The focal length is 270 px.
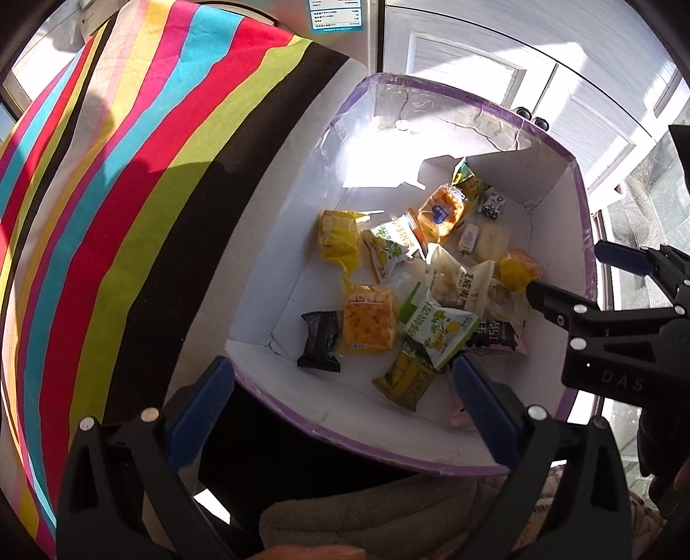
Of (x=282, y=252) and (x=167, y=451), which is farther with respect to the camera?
(x=282, y=252)

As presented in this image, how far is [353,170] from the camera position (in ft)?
0.977

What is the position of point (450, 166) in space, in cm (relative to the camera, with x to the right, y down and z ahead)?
(13.6, -15.1, 30.0)

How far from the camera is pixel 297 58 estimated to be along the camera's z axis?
0.181m

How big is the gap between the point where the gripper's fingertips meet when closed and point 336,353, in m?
0.111

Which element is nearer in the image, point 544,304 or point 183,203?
point 544,304

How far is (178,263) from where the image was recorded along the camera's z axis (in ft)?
0.398

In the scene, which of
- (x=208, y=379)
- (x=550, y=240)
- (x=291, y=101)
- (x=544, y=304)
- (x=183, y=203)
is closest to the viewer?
(x=208, y=379)

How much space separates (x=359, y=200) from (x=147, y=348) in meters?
0.260

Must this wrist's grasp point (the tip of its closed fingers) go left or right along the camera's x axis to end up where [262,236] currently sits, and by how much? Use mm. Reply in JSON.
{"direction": "left", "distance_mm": 44}

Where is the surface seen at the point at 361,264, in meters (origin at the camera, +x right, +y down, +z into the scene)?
(0.017, -0.019, 0.265)

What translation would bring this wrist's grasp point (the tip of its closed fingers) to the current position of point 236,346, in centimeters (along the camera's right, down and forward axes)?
(-7.7, 1.1, 4.5)

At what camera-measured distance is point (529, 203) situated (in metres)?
0.277

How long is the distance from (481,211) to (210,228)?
280 mm

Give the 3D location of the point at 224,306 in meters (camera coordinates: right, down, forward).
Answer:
(-0.059, 0.011, 0.120)

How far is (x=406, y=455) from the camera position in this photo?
128mm

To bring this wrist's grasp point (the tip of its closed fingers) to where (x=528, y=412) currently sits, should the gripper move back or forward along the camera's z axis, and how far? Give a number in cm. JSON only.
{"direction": "back", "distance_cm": 6.9}

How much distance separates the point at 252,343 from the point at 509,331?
0.230 metres

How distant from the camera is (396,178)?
30.5cm

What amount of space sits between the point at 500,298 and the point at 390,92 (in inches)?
9.78

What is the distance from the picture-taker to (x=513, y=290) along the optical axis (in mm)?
224

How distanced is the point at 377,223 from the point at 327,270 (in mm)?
77

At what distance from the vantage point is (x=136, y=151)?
0.531 feet

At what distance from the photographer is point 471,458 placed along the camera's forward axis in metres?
0.131

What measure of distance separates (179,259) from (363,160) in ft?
0.836

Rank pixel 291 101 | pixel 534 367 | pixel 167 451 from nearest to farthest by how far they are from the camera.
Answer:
pixel 167 451 < pixel 291 101 < pixel 534 367
